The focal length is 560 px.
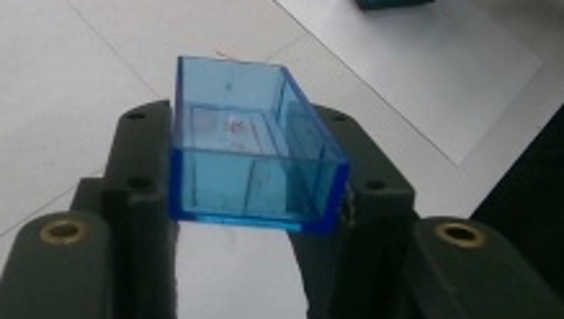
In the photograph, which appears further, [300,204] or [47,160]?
[47,160]

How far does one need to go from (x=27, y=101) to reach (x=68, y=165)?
0.030 meters

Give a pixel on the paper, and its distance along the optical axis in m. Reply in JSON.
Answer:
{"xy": [446, 55], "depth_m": 0.302}

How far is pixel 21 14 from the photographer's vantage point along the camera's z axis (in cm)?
21.1

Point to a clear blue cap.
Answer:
(248, 147)

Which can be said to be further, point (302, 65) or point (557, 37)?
point (557, 37)

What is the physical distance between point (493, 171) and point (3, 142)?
0.211m

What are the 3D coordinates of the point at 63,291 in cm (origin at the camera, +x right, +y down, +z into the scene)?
(-2.5, 1.5, 6.1)

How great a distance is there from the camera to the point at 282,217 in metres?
0.090

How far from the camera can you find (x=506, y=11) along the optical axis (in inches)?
13.49

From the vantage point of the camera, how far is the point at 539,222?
277mm

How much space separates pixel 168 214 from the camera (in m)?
0.082

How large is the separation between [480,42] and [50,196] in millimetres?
239

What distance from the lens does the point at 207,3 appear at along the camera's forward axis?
0.836ft

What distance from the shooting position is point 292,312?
0.194 m

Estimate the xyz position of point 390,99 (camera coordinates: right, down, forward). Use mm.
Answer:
(48, -27, 269)

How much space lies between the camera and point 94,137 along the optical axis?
0.197m

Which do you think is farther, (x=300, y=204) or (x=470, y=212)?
(x=470, y=212)

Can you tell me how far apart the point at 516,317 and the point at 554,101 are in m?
0.281
